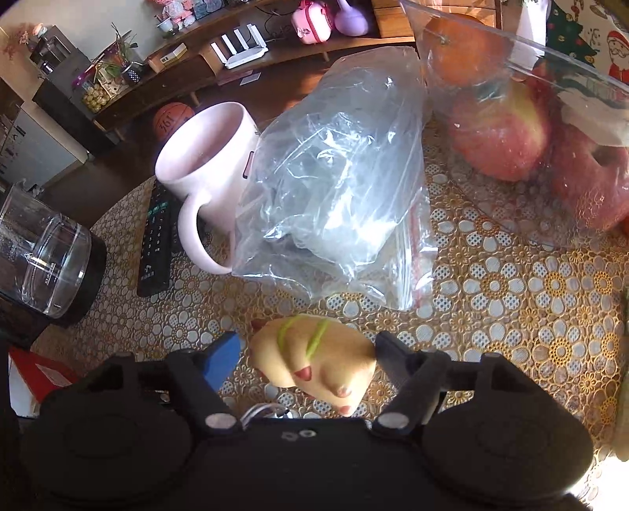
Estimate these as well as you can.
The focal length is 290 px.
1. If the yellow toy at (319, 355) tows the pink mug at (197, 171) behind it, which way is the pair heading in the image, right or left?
right
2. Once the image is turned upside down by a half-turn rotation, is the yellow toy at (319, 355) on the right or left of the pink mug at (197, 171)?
left
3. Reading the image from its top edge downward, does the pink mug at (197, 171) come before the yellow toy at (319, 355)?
yes
